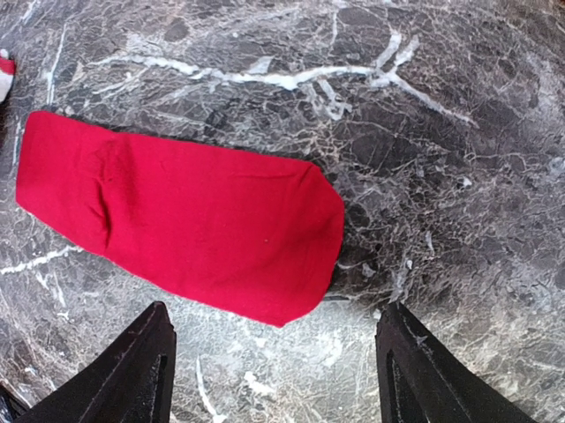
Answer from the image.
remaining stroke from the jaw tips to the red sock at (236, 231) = 60 mm.
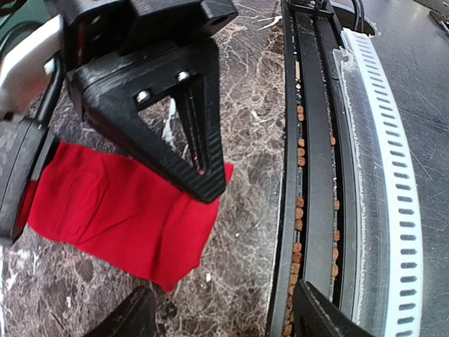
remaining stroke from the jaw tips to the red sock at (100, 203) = 73 mm.
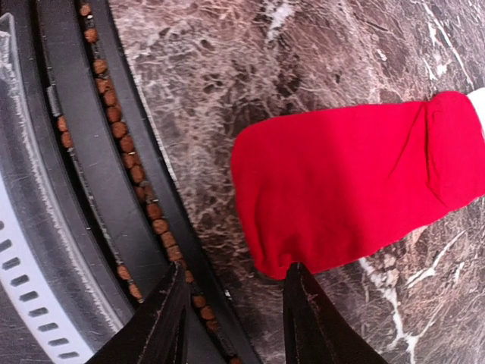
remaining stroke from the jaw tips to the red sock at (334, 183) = 52 mm.
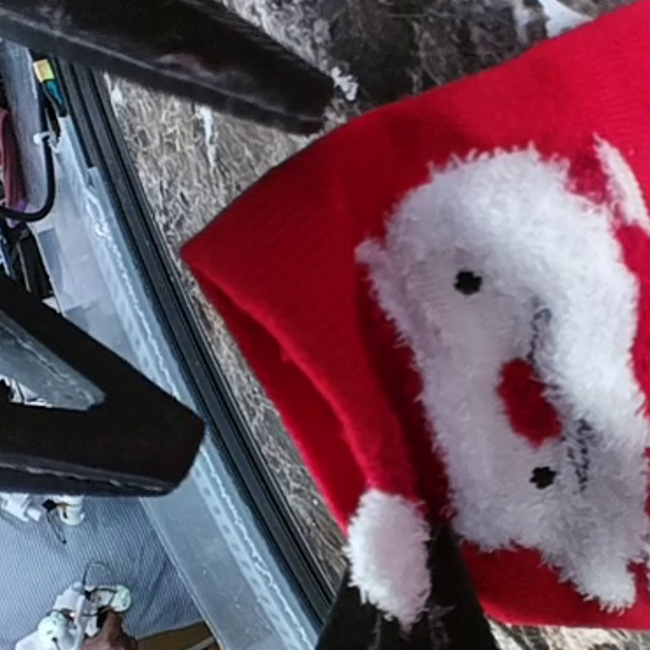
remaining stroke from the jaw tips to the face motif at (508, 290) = 15 mm.
